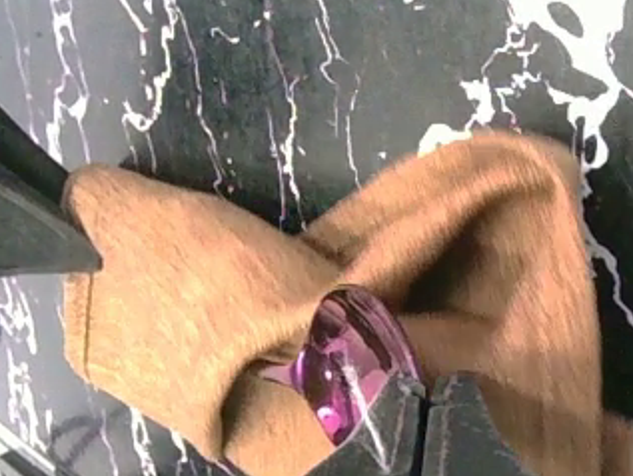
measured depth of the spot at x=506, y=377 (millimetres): 170
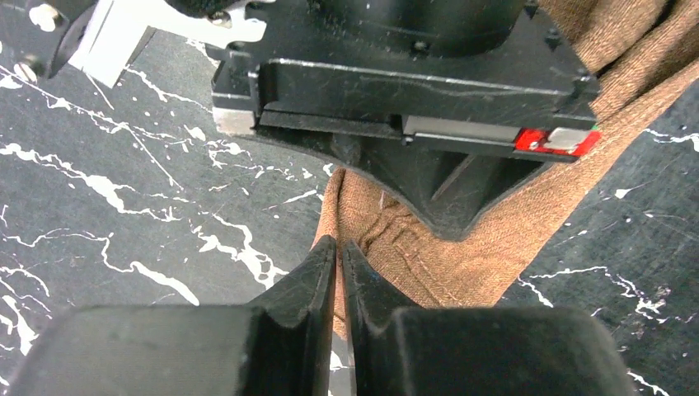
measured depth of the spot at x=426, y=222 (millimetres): 156
